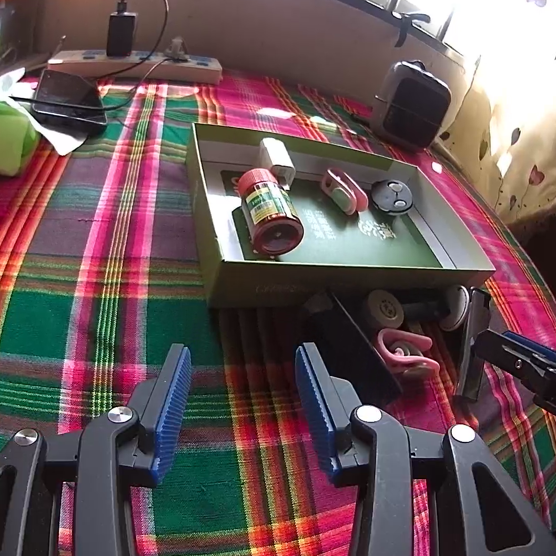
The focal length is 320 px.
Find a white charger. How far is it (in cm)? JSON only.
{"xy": [277, 157], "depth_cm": 22.5}
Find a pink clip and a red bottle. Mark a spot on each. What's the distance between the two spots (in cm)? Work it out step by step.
Pink clip: pixel (342, 190), depth ≈ 25.4 cm
Red bottle: pixel (271, 214), depth ≈ 18.1 cm
Gap in the image plane ≈ 7.5 cm
Depth gap = 25.4 - 18.1 = 7.3 cm
Total distance = √(gap in the image plane² + depth gap²) = √(7.5² + 7.3²) = 10.5 cm
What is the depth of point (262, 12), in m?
0.452
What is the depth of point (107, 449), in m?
0.063
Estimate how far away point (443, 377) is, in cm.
17.4
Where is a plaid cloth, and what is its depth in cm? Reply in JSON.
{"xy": [31, 280], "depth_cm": 15.0}
